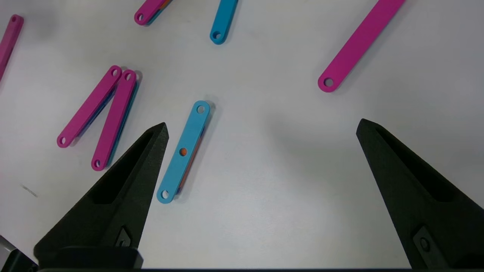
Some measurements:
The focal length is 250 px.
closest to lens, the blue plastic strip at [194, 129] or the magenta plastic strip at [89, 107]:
The blue plastic strip
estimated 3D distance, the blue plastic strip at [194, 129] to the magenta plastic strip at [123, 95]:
4 inches
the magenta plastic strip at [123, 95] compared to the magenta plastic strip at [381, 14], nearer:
The magenta plastic strip at [381, 14]
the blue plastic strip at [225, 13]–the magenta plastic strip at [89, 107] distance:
8 inches
